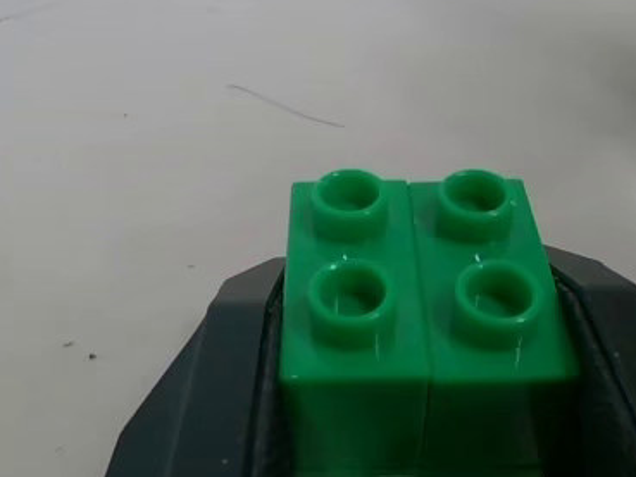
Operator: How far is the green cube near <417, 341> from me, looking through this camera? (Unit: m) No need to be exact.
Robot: Approximately 0.07 m
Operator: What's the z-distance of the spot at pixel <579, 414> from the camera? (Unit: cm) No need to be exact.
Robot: Approximately 7 cm
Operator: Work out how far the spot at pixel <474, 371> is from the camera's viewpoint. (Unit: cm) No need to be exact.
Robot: Approximately 7 cm
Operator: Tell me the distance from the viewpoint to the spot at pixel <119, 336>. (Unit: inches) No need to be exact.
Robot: Approximately 4 in
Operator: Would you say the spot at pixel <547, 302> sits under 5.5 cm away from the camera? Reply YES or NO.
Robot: NO
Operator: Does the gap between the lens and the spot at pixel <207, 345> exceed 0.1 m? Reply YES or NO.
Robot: NO
